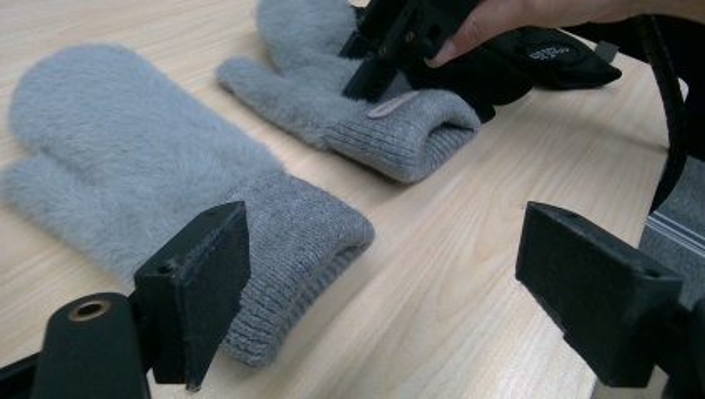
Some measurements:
Q1. Quick one: depth of the spot at column 404, row 211?
A1. 20.9 centimetres

Q2. Quick one: depth of the spot at column 421, row 371?
A2. 15.3 centimetres

Q3. Quick one: depth of the spot at column 50, row 238?
A3. 17.2 centimetres

